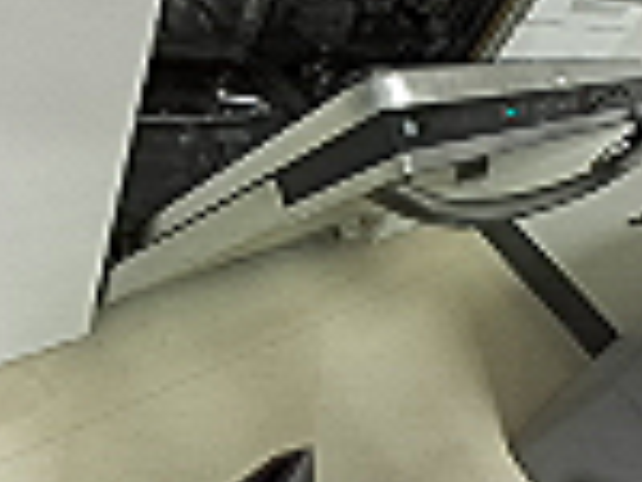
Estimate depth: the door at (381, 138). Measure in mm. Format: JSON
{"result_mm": 461}
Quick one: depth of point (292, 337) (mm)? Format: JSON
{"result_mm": 1199}
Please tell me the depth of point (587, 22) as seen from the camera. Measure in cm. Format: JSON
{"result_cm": 106.0}
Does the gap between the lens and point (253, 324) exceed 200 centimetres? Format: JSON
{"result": false}
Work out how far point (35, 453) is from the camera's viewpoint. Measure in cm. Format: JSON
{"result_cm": 91.6}
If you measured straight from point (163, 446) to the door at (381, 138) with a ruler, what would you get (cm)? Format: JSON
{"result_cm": 72.4}
